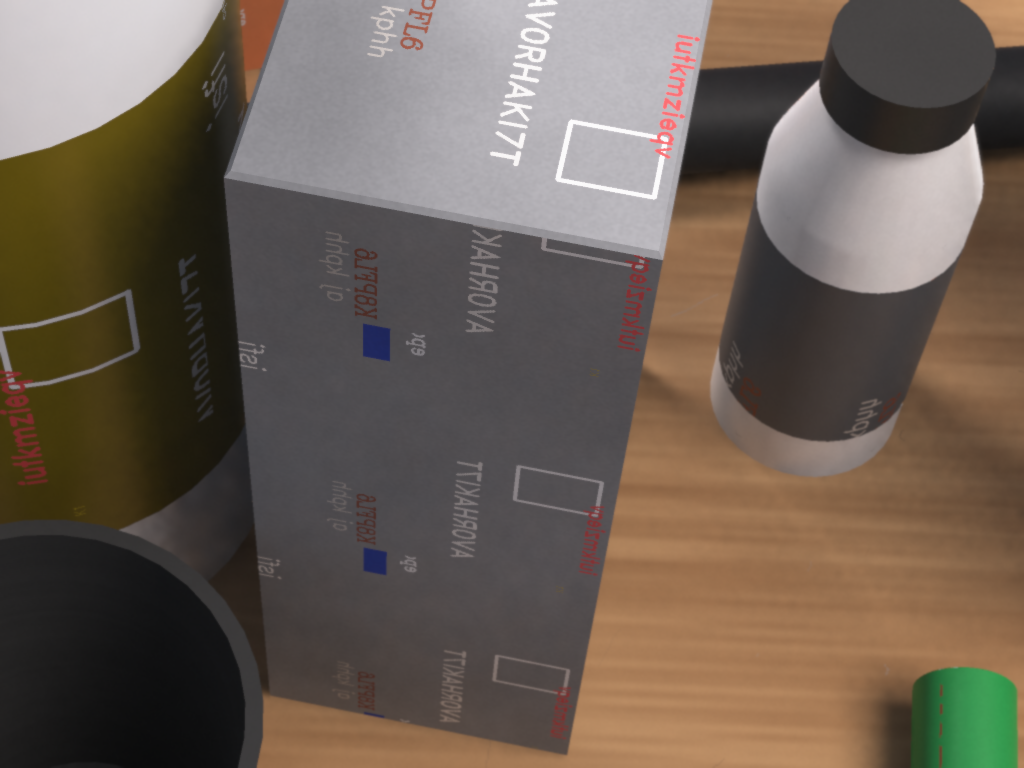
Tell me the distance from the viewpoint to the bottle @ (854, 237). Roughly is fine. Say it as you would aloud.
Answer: Four hundred six millimetres
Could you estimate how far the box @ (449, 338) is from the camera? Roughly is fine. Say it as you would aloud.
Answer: Three hundred twenty millimetres
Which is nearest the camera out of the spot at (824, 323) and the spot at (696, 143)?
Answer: The spot at (824, 323)
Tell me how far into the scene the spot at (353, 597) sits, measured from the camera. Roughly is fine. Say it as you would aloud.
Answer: Three hundred ninety-six millimetres
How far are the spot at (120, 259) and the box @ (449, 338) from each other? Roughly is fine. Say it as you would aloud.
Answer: Sixty-three millimetres
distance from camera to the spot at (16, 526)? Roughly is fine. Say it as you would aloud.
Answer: Three hundred seventy-three millimetres
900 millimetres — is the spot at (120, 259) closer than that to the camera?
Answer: Yep
